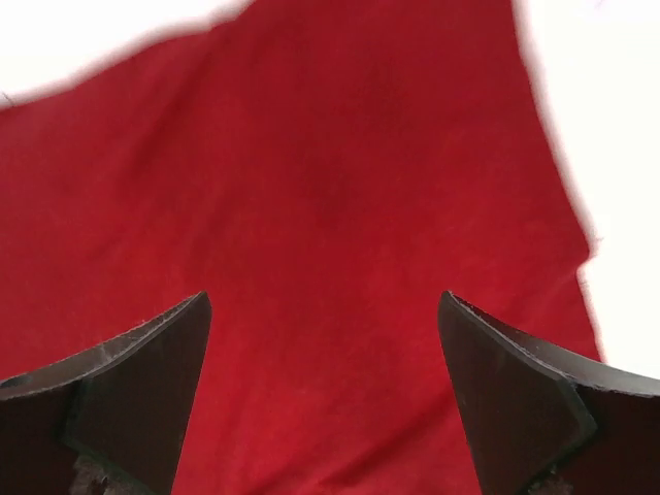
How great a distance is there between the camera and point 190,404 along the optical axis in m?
0.13

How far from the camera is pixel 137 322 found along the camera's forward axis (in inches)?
11.26

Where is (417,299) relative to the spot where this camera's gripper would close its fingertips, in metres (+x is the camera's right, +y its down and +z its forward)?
(0.060, 0.013, 0.116)

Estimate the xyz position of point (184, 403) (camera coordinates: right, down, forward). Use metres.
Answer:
(-0.044, 0.048, 0.123)

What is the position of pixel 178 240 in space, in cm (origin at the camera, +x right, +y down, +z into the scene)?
(-10.0, -0.5, 27.1)

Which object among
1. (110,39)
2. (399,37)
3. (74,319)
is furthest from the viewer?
(74,319)

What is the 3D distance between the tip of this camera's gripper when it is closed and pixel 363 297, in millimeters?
120

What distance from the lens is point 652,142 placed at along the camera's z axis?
0.761 ft

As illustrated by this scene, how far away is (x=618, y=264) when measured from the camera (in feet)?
0.81

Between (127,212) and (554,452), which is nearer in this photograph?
(554,452)

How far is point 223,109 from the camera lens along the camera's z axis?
0.25 metres

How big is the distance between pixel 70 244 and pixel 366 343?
21.8 cm

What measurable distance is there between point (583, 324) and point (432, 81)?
7.11 inches

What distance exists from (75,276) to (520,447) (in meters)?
0.30

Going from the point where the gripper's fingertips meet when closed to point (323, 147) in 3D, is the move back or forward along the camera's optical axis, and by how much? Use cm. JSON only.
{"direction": "forward", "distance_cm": 10.2}

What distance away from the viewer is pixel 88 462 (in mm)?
74

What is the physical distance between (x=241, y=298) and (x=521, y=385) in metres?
0.21

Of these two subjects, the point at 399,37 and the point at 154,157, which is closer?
the point at 399,37

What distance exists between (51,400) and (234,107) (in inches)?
8.64

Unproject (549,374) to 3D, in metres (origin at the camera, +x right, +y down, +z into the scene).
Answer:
(0.043, 0.024, 0.077)

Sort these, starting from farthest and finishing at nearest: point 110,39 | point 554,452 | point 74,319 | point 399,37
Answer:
point 74,319, point 110,39, point 399,37, point 554,452

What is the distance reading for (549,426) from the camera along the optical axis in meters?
0.08

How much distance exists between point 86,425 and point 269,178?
0.20 metres

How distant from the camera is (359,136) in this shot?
24.8cm

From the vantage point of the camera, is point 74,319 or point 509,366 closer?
point 509,366

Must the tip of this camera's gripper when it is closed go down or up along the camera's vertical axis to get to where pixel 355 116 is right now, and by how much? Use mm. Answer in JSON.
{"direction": "up", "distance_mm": 102}

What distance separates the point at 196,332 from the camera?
0.13 m
